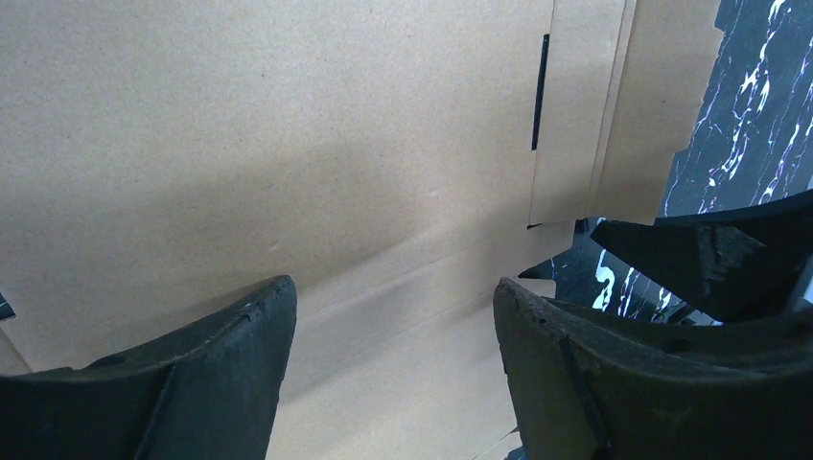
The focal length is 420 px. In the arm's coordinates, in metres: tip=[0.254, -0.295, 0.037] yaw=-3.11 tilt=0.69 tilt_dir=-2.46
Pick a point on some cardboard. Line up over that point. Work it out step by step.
Cardboard: pixel (246, 141)
Going straight down, the gripper lands at: (365, 259)
Offset right in the image ≈ -0.037 m
Offset up in the image ≈ 0.053 m
Image right, in the arm's axes = (cos(yaw), sin(yaw)) = (cos(-3.11), sin(-3.11)) = (-1.000, -0.032)
Image up, in the arm's axes = (-sin(yaw), cos(yaw)) = (0.032, -1.000)
Move = offset right · image right + offset up · image up = -0.037 · (-1.000, -0.032) + 0.053 · (0.032, -1.000) = (0.039, -0.052) m
New position = tip + move = (0.254, -0.295) + (0.039, -0.052) = (0.293, -0.347) m
Distance to move = √(0.039² + (-0.052)²) = 0.065 m
Lined up already (within 0.02 m)? 0.065 ≥ 0.02, so no
